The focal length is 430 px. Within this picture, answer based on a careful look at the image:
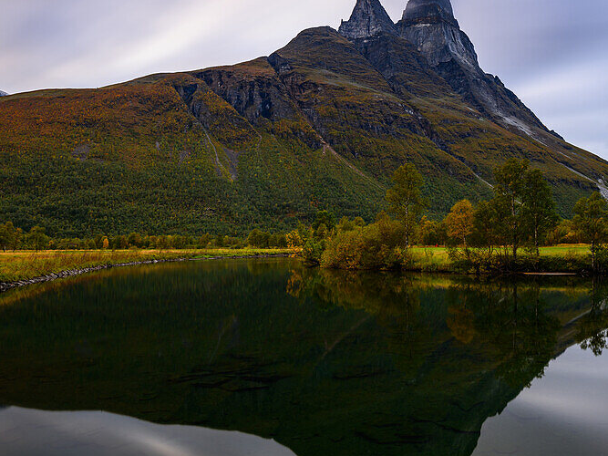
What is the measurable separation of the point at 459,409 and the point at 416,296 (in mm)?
26234

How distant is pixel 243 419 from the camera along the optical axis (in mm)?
12301

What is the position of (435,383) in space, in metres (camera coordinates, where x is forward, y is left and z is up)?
(14.42, -4.62, -5.48)

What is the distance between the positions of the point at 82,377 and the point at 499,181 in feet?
170

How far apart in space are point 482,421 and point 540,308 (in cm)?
2245

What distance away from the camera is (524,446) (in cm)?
954

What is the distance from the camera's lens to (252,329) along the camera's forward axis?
2577cm

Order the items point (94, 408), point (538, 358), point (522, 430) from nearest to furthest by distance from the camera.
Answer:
point (522, 430)
point (94, 408)
point (538, 358)

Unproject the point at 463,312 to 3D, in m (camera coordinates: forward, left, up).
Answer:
(29.01, -11.32, -6.04)

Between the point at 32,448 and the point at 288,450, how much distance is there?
609 cm

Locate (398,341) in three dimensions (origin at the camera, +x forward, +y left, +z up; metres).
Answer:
(21.10, -4.84, -5.77)

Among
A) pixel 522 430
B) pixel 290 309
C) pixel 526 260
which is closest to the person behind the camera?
pixel 522 430

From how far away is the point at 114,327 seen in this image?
89.5ft

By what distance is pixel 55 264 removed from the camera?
2708 inches

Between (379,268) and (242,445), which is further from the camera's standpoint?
(379,268)

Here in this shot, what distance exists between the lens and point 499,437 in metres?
10.1

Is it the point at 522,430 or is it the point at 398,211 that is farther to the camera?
the point at 398,211

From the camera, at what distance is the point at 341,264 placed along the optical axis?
73743mm

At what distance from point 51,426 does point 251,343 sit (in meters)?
10.4

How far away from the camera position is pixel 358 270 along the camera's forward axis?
71.3 meters

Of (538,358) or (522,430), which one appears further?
(538,358)

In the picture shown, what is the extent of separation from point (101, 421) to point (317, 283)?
41.2m

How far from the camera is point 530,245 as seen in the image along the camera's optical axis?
5685 centimetres
